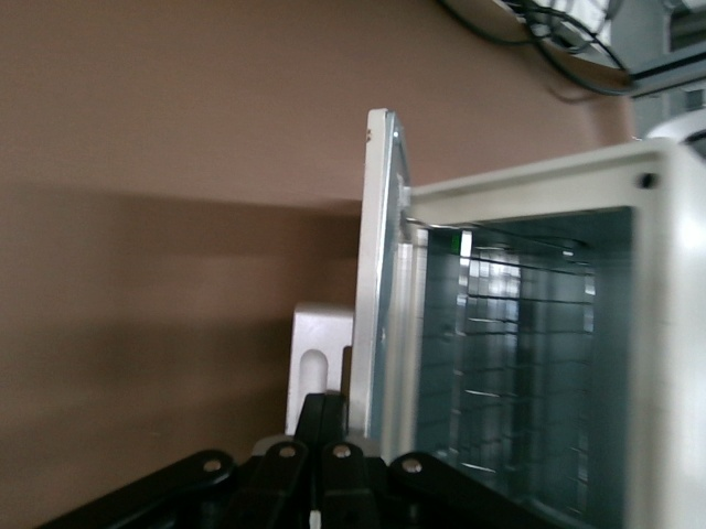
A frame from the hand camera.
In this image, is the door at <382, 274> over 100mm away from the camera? yes
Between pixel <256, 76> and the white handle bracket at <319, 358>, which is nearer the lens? Pretty sure it's the white handle bracket at <319, 358>.
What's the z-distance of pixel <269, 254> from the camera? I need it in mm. It's 286mm away.
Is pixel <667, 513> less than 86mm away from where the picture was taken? no
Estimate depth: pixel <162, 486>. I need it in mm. Approximately 92mm.
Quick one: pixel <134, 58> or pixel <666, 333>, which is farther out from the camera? Pixel <134, 58> is farther.
